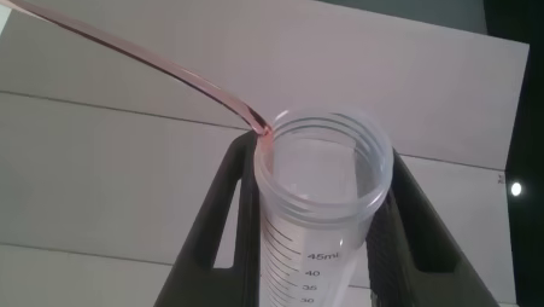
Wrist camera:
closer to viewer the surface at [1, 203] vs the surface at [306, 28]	The surface at [1, 203].
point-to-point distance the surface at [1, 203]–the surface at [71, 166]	17.9cm.
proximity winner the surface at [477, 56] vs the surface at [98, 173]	The surface at [98, 173].
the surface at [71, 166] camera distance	101.4cm.
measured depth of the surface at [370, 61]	118.0cm.
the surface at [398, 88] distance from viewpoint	119.3cm.
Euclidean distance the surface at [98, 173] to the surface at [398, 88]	89.0cm.
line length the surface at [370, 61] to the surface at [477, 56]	34.3cm.
